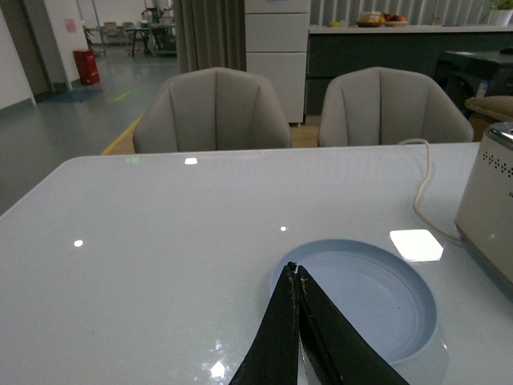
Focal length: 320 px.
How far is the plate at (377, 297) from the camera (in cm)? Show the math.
True size: about 20.0 cm
Edges: (293, 250), (433, 334)
Size in the image = sqrt((433 - 293)^2 + (334 - 250)^2) = 163 px
Distance from the camera = focal length * true size / size in the image = 320 * 20.0 / 163 = 39.3 cm
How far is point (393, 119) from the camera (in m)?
1.019
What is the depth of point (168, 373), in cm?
33.2
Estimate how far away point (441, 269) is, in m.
0.454
